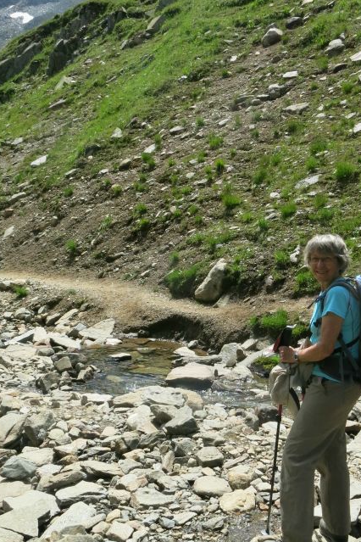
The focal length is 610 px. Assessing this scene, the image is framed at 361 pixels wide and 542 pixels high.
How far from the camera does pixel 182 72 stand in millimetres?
28699

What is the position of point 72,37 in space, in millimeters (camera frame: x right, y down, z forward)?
(-7651, -16555, 43109)

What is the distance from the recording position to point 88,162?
2691 cm

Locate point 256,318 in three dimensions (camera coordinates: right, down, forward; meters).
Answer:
(1.79, 1.12, 14.25)

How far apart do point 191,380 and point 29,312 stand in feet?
28.1

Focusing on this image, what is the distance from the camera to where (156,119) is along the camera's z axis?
27.0 meters

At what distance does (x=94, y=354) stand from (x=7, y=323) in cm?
491

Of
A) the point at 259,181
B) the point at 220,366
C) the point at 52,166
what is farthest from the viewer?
the point at 52,166

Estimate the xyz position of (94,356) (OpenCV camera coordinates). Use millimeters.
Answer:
(-2074, 2067, 14868)

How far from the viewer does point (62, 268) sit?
22209 millimetres

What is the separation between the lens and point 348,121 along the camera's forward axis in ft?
62.9

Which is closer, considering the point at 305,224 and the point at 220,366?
the point at 220,366

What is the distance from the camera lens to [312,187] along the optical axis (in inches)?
690

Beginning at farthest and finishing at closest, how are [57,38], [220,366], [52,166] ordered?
1. [57,38]
2. [52,166]
3. [220,366]

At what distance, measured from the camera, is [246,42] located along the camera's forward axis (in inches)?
1106

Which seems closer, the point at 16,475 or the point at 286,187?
the point at 16,475

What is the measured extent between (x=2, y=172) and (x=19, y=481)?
25.5 m

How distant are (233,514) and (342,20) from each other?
75.2 feet

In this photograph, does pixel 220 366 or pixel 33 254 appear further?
pixel 33 254

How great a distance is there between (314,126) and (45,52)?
3118cm

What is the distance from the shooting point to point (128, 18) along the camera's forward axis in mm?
41084

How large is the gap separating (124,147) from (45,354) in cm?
1376

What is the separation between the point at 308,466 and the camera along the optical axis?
5.70 meters
